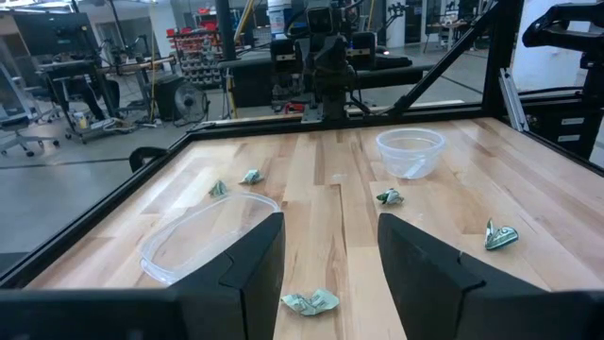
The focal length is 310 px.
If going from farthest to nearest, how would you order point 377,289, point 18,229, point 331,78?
1. point 18,229
2. point 331,78
3. point 377,289

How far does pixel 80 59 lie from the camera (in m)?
3.125

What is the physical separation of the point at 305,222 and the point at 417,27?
3892 millimetres

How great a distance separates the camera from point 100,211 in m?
0.438

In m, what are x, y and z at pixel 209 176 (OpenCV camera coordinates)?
(-0.157, 0.004, 0.506)

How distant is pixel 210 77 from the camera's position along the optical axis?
3634 mm

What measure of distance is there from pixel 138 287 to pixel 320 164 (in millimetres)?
293

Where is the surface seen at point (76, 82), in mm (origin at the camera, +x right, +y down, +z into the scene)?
(-2374, -946, 3150)

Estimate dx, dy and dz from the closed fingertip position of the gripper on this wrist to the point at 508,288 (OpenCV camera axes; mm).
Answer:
(29, 3, -52)

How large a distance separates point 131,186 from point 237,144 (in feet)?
0.662

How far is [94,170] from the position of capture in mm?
2371

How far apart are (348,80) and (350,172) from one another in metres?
0.259

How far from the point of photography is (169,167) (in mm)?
558

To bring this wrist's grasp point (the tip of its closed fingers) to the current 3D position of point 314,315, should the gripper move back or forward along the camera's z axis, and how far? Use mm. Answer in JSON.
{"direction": "forward", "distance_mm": 156}

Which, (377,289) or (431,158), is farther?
(431,158)

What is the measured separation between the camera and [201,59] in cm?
352.8

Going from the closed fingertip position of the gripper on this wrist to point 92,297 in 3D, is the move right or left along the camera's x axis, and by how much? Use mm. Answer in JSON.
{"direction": "left", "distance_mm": 35}

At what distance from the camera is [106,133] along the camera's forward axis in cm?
312.1

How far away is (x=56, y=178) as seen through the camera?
231.3 centimetres

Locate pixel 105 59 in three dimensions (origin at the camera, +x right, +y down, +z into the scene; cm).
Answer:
(-222.0, -127.3, 336.6)

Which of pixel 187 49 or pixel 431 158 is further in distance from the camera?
pixel 187 49

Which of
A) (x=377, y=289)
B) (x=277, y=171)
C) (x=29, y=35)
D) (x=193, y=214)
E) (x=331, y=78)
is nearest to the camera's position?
(x=377, y=289)

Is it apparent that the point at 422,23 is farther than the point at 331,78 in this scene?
Yes

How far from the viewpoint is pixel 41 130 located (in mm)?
3262

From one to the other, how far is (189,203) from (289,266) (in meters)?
0.202

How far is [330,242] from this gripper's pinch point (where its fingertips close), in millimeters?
234

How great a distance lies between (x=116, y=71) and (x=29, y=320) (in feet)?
13.003
